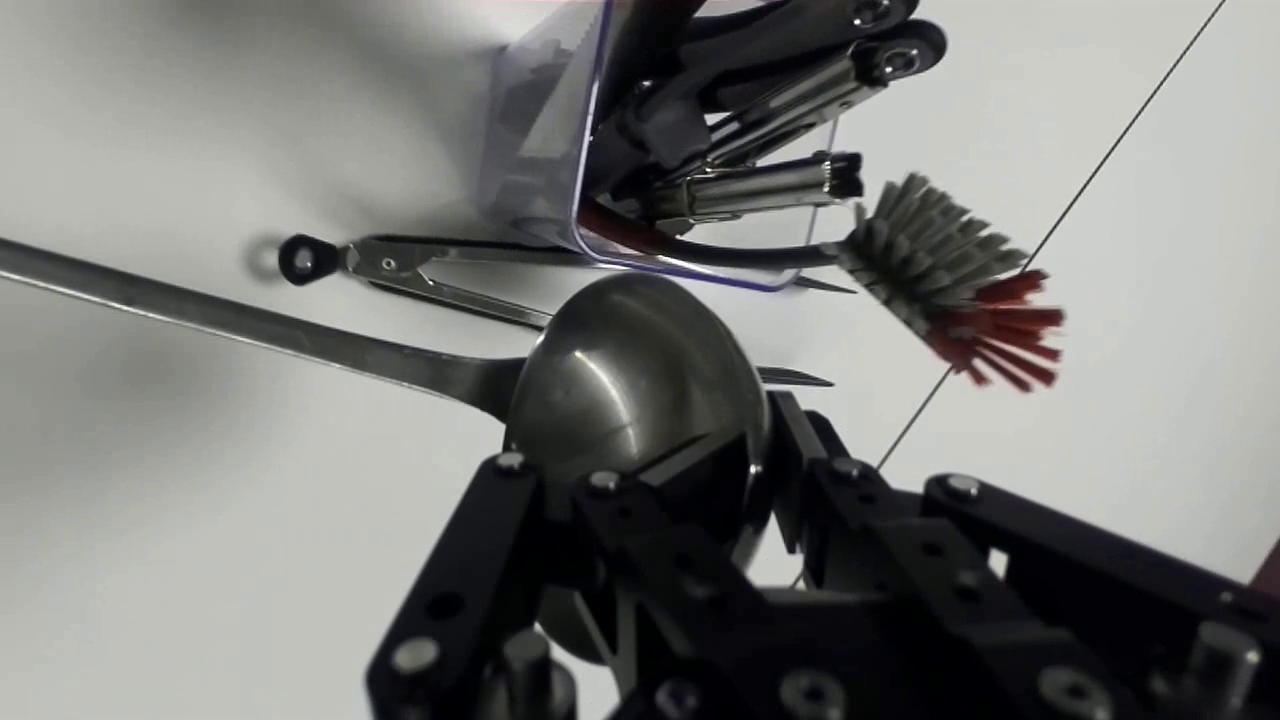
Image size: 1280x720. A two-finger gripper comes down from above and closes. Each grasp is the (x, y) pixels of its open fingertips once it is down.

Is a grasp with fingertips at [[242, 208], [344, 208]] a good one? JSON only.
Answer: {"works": false, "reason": "slips"}

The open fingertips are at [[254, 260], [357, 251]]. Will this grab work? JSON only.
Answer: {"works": true}

